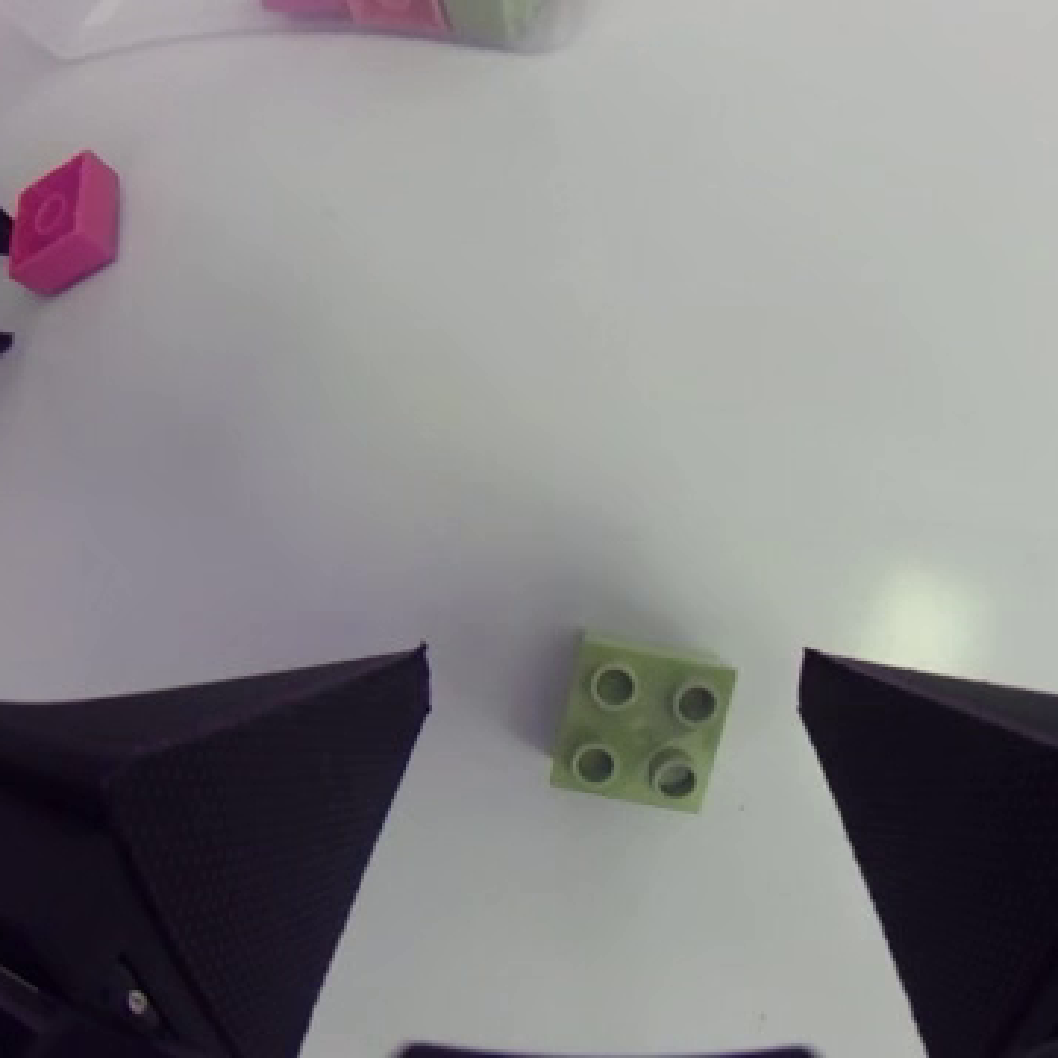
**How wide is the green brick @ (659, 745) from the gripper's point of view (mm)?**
31

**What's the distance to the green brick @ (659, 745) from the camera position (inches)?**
5.0

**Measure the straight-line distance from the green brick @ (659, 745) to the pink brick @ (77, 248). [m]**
0.204

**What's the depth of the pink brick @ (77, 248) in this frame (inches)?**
5.3

